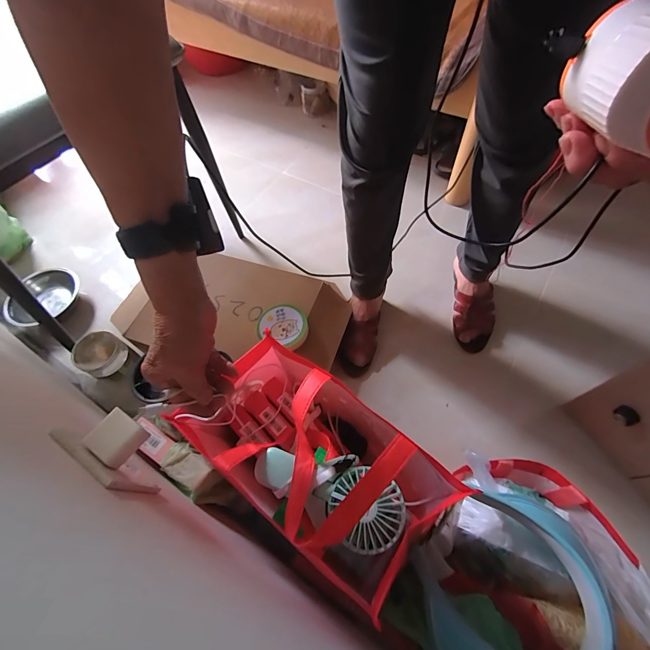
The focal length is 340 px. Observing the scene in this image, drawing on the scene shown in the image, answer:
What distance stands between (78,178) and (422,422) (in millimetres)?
1208

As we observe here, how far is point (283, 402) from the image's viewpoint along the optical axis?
52.5cm

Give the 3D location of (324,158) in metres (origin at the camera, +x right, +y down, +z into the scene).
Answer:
(-0.001, -0.529, 1.068)

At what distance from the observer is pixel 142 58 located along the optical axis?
0.665 feet

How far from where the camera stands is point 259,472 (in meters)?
0.399

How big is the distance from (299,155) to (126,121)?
96.2cm

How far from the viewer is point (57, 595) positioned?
2.401 ft

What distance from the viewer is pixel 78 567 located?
2.493 ft

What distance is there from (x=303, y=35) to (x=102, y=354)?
0.882m

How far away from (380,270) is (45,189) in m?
1.046

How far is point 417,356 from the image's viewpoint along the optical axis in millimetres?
724

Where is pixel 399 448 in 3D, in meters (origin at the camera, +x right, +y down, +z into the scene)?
(0.078, 0.129, 0.351)

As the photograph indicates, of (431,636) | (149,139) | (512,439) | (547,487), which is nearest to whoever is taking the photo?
(149,139)

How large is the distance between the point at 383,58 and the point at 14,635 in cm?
118.1

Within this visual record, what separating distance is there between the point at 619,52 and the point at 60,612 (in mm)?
1181

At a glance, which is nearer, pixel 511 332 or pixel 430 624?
pixel 430 624

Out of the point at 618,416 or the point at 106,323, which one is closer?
the point at 618,416

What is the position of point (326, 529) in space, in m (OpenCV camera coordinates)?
(0.002, 0.188, 0.308)

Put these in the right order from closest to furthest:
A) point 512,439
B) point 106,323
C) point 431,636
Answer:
point 431,636
point 512,439
point 106,323

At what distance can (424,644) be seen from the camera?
15.46 inches

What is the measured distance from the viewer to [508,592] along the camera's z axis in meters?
0.453

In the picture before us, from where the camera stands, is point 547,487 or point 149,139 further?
point 547,487

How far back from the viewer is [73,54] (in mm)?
186
